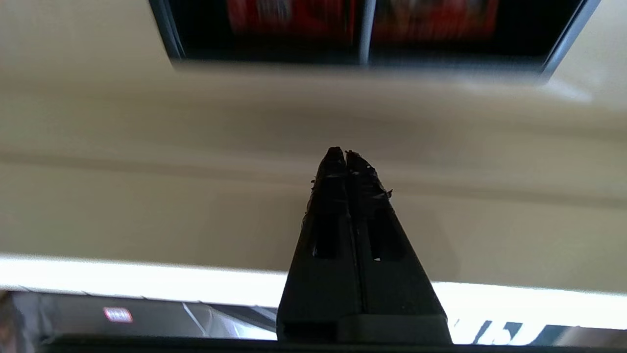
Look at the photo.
Question: In this picture, how far from the camera is the spot at pixel column 193, row 312?
Answer: 39.9cm

Question: Please estimate how far the spot at pixel column 122, row 311 lies from the spot at pixel column 144, row 308.
Answer: 3.1cm

Question: How far does the spot at pixel column 144, row 308 lie from the point of view of this shot?
Answer: 40.0cm

Question: what depth is the spot at pixel column 106, row 320 at
Answer: 40.5cm

